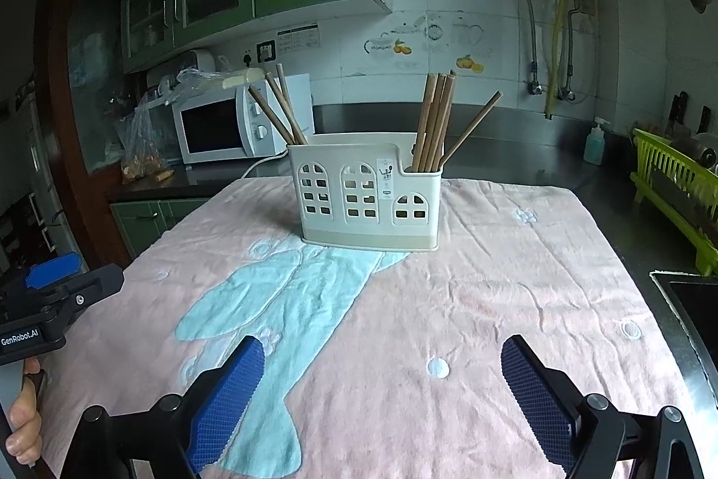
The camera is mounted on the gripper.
(1) how wide would u say the white utensil holder @ 357,198 is
In centimetres, please. Number only.
Solution: 18.8
(2) How far apart, point to point, are the white microwave @ 218,125 and the white utensil holder @ 357,198 in centimetres? Number only.
Solution: 77.2
(3) Let me know the depth of the white utensil holder @ 357,198. In centimetres, please. Number only.
Solution: 38.0
